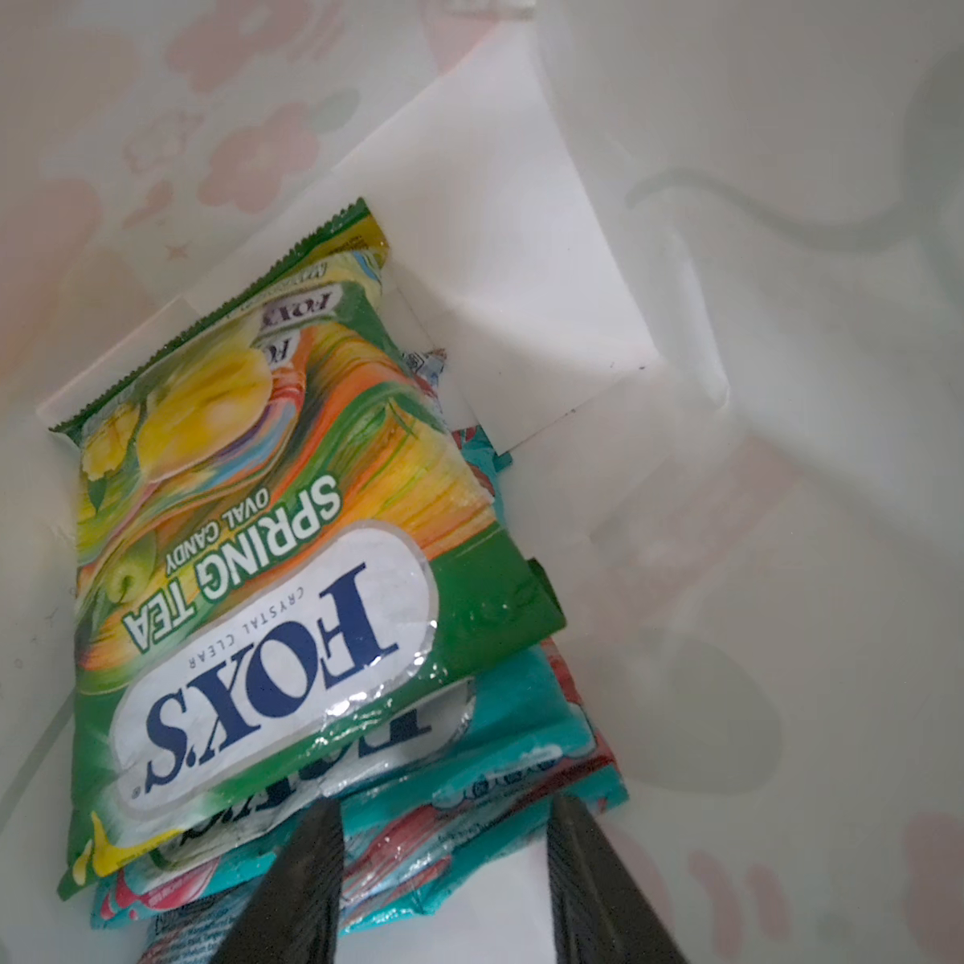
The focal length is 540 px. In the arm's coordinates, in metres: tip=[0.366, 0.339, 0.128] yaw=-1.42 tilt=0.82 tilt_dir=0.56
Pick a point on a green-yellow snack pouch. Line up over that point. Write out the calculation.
Green-yellow snack pouch: pixel (306, 577)
Where the gripper would land: (499, 788)
Offset right in the image ~ -0.044 m
Offset up in the image ~ 0.047 m
Image right, in the arm's axes = (cos(yaw), sin(yaw)) = (cos(-1.42), sin(-1.42)) = (0.150, -0.989)
Image up, in the arm's axes = (-sin(yaw), cos(yaw)) = (0.989, 0.150)
Move = offset right * image right + offset up * image up = -0.044 * (0.150, -0.989) + 0.047 * (0.989, 0.150) = (0.040, 0.051) m
Target = tip + move = (0.366, 0.339) + (0.040, 0.051) = (0.406, 0.390) m
Distance to move = sqrt(0.040**2 + 0.051**2) = 0.065 m
Already lined up (within 0.02 m)? 0.065 >= 0.02, so no
